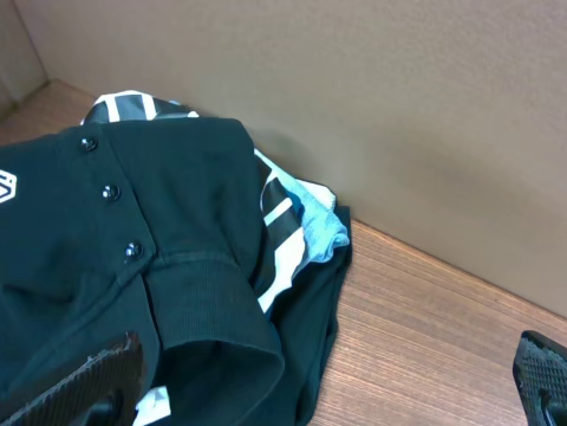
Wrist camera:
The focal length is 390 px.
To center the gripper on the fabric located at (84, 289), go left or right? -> Left.
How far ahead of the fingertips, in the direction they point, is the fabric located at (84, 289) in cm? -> Roughly 12.4 centimetres.
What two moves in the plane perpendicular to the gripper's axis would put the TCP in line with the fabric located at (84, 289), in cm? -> Left by 15.6 centimetres, down by 7.6 centimetres.
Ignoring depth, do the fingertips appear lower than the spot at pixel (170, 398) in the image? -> No.
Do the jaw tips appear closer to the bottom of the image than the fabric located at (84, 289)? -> Yes.
